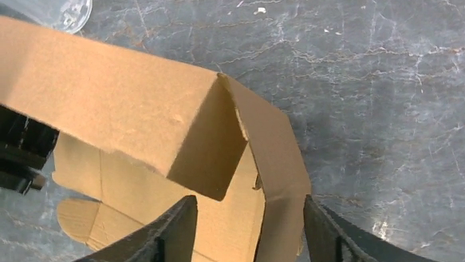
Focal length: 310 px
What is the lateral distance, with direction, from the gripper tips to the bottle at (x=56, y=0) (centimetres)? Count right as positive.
-19.4
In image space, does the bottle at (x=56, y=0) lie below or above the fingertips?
above
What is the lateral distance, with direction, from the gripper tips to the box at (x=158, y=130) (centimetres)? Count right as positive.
-3.8
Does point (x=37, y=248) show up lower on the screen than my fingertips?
yes
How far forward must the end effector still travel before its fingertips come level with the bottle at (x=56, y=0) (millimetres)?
247
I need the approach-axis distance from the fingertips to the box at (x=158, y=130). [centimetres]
1.4
